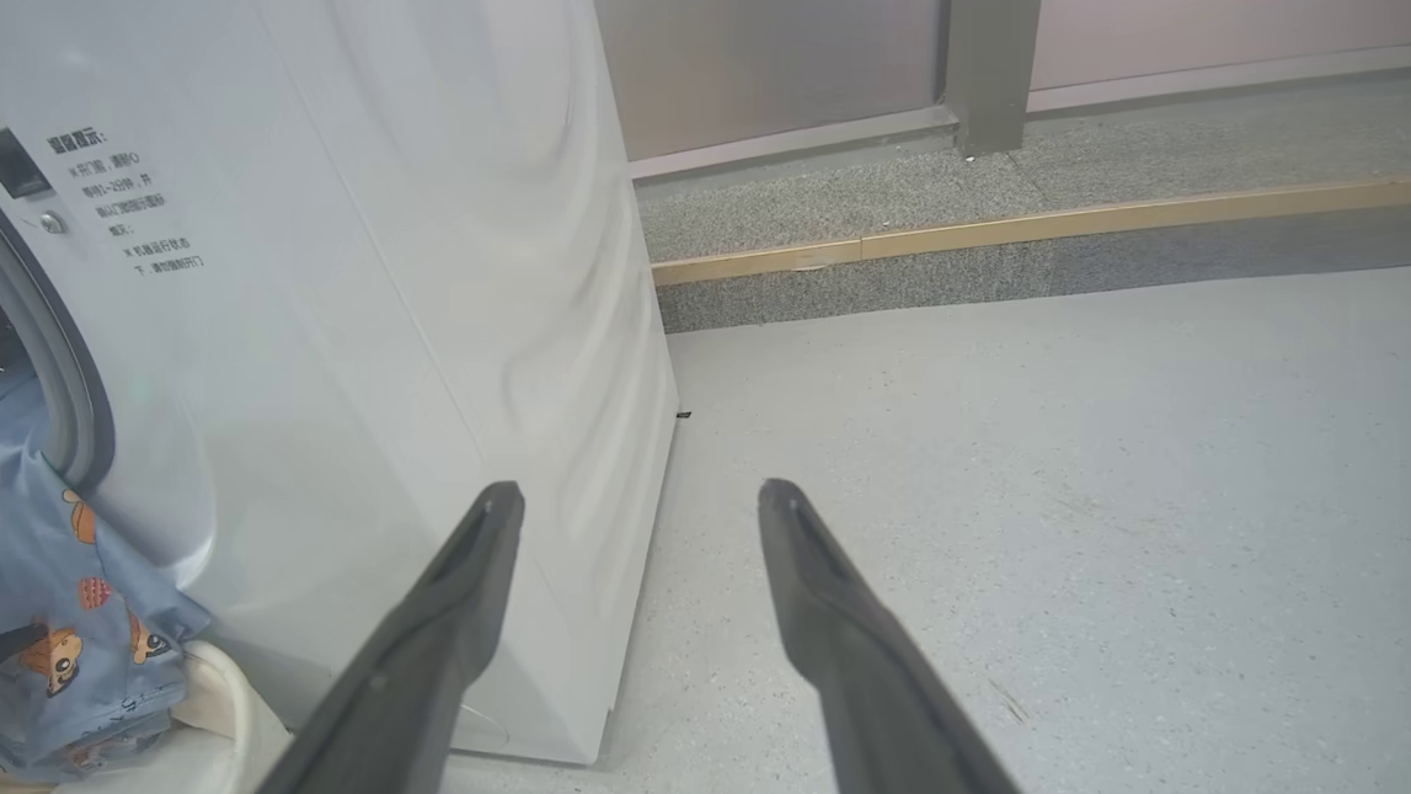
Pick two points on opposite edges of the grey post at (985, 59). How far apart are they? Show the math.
True span ~ 11.9 cm
Endpoints: (947, 57), (1032, 63)
Apparent span = sqrt((1032 - 947)**2 + (63 - 57)**2) = 85 px
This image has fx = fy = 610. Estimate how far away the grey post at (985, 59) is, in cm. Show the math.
Distance = focal length * true span / apparent span = 610 * 11.9 / 85 = 85.4 cm
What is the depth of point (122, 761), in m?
0.435
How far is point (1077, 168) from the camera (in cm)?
80.9
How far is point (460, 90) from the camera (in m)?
0.302
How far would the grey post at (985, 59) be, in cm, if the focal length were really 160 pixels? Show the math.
Distance = focal length * true span / apparent span = 160 * 11.9 / 85 = 22.4 cm
